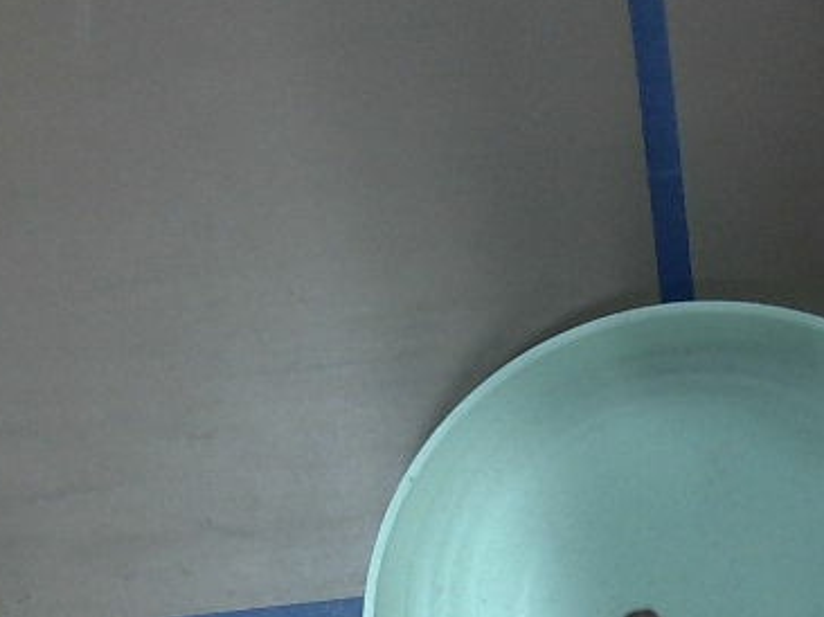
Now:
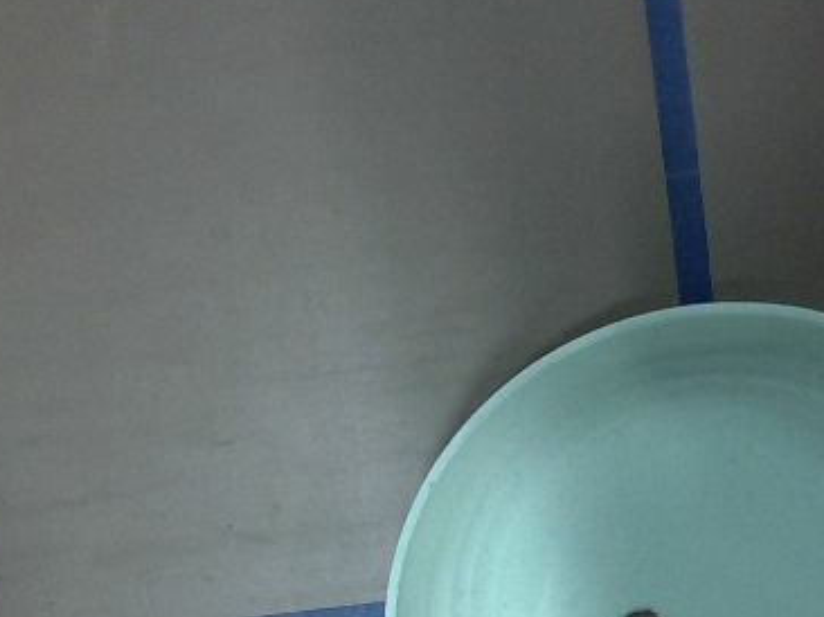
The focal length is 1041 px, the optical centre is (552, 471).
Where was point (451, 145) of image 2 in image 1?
[434, 141]
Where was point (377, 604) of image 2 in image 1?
[355, 599]
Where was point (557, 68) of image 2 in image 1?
[541, 66]
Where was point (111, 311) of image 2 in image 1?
[91, 303]
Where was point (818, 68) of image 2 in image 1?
[800, 69]
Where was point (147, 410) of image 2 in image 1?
[126, 403]
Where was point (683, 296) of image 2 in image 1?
[664, 294]
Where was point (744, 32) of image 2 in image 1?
[727, 32]
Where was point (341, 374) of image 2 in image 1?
[322, 369]
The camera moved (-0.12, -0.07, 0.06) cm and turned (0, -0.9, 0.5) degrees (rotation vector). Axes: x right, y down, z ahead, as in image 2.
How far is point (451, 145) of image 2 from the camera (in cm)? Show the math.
Match in image 1: (434, 141)
Lens distortion: small
Without the rotation = (434, 141) rotated by (0, 0.9, -0.5) degrees = (448, 143)
Parallax in x = 448 − 451 = -3 px, too small to triangulate
Estimated depth ≈ 29.4 cm
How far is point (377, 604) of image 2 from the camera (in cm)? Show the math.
Match in image 1: (355, 599)
Lens distortion: small
Without the rotation = (355, 599) rotated by (0, 0.9, -0.5) degrees = (373, 600)
Parallax in x = 373 − 377 = -4 px, too small to triangulate
Estimated depth ≈ 32.7 cm
